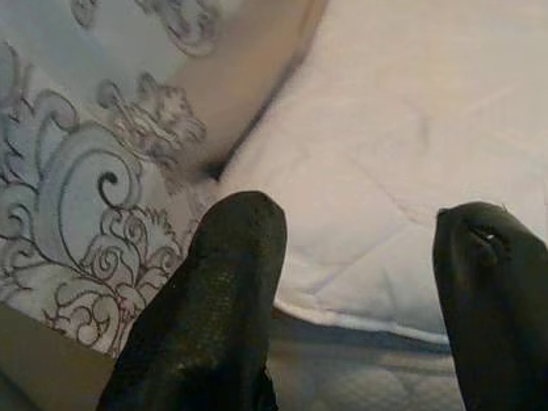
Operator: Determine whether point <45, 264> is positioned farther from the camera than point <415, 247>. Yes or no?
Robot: No.
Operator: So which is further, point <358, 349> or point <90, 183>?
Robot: Point <358, 349>.
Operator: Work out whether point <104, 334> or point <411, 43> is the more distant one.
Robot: Point <411, 43>.
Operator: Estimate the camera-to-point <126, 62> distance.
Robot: 382 mm.
